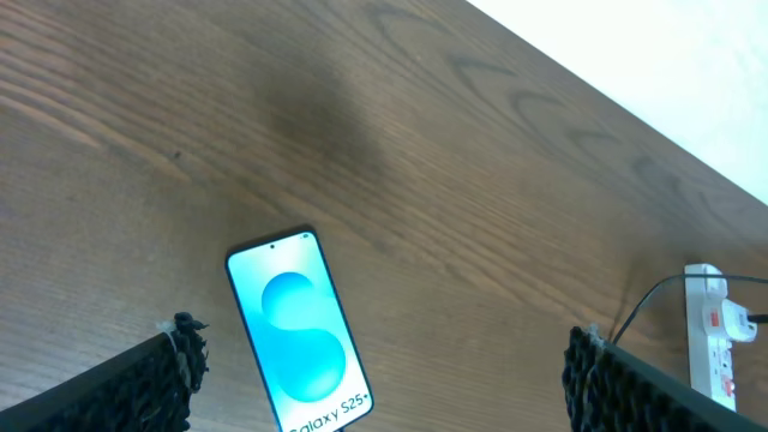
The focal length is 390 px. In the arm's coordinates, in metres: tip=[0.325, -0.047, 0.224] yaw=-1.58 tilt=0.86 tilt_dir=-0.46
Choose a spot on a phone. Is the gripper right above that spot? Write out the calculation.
Phone: at (289, 305)
Spot straight below the gripper: (248, 338)
Error right in the image ≈ 0.028 m
Error up in the image ≈ 0.025 m
Image right, in the arm's axes = (cos(yaw), sin(yaw)) = (cos(-1.58), sin(-1.58)) = (-0.009, -1.000)
Image up, in the arm's axes = (-sin(yaw), cos(yaw)) = (1.000, -0.009)
Move = error right · image right + error up · image up = 0.028 · (-0.009, -1.000) + 0.025 · (1.000, -0.009) = (0.025, -0.028) m
Target = tip + move = (0.325, -0.047) + (0.025, -0.028) = (0.350, -0.075) m
Length of the move = √(0.025² + (-0.028)²) = 0.038 m
Lined up (within 0.02 m)? 0.038 ≥ 0.02, so no
